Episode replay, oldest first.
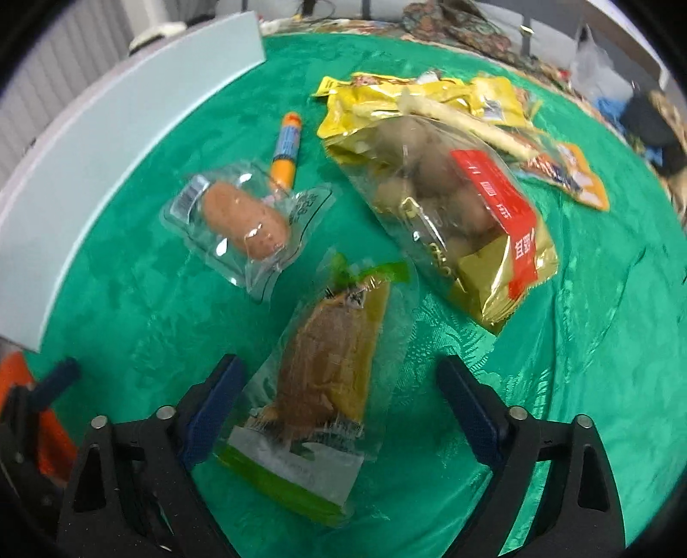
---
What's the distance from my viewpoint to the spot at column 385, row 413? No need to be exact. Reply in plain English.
The depth is 11 cm.

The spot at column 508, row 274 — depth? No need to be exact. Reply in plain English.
Roughly 9 cm.

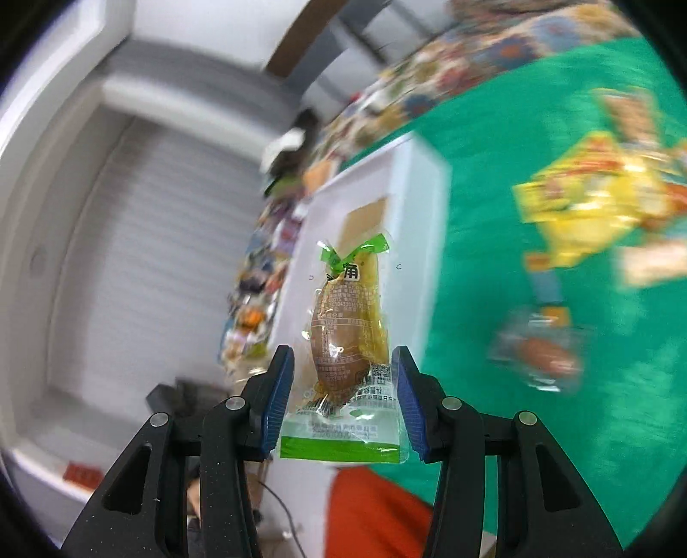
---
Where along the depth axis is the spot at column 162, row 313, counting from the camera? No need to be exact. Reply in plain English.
Depth: 242 cm.

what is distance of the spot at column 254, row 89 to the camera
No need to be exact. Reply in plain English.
Depth: 141 cm.

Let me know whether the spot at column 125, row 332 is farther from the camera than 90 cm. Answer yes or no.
yes

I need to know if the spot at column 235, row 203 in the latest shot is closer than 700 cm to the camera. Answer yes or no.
yes

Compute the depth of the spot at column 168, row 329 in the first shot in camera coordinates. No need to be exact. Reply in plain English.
About 13 cm.

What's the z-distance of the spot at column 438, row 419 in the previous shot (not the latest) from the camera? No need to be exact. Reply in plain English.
Somewhere near 11 cm.

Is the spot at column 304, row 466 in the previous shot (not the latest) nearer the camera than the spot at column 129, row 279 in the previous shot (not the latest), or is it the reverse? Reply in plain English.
The spot at column 304, row 466 in the previous shot (not the latest).

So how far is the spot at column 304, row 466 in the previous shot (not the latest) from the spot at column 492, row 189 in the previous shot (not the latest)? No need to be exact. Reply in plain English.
My estimate is 15 cm.

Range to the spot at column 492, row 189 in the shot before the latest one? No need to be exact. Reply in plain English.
I'd estimate 10 cm.

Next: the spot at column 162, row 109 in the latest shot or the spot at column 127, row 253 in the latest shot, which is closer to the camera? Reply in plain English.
The spot at column 162, row 109 in the latest shot sits closer.

